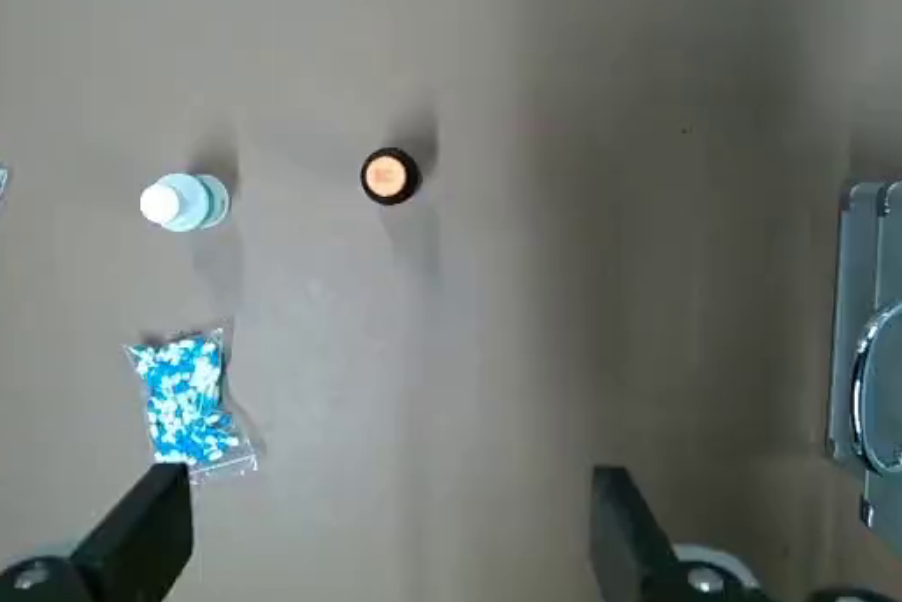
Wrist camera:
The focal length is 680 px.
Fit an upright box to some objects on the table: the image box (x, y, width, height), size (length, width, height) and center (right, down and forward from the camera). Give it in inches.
1. black cylindrical container: [360, 147, 63, 58], [1.6, 1.6, 3.6], [-1.8, -3.9, 21.5] in
2. white bottle: [140, 174, 90, 59], [1.7, 1.5, 4.0], [-8.4, -3.1, 21.5] in

